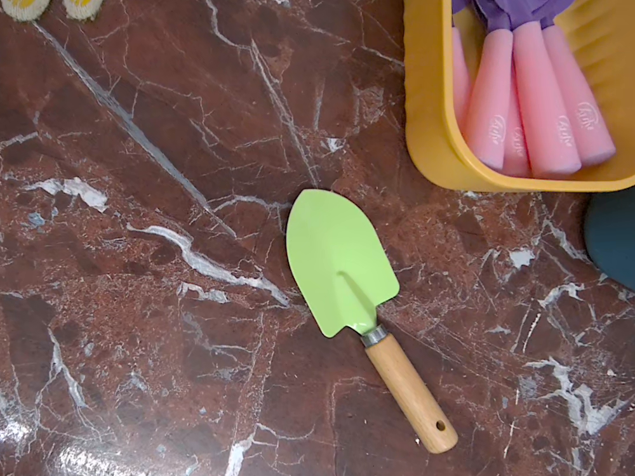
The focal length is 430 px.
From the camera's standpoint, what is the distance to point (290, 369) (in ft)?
1.018

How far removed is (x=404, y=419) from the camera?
33.9 cm

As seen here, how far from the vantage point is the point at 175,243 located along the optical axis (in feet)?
0.944

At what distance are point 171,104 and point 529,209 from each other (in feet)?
0.953

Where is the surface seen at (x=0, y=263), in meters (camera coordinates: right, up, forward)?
(-0.208, -0.014, 0.242)

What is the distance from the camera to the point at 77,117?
27.0cm

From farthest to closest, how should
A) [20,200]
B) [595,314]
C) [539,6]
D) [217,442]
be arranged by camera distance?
[595,314] > [539,6] > [217,442] > [20,200]

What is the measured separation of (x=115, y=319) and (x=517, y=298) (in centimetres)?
31.0

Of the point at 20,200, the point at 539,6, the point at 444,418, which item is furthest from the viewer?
the point at 539,6

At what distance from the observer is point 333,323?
0.315m

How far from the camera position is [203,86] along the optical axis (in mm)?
306

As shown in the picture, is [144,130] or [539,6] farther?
[539,6]

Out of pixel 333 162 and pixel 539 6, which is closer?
pixel 333 162

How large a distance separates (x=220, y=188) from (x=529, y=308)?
260 millimetres

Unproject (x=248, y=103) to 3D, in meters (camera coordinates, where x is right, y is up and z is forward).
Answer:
(-0.052, 0.091, 0.317)

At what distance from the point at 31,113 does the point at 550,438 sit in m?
0.454

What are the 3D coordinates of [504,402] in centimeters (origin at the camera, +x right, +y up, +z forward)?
(13.9, -12.2, 37.2)

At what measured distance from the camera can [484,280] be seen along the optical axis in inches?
14.77

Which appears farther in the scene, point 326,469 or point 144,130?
point 326,469

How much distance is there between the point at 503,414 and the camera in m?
0.371

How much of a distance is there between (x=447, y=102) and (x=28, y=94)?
0.271 meters

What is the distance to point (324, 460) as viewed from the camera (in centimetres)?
31.3

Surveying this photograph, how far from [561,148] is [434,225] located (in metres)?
0.086
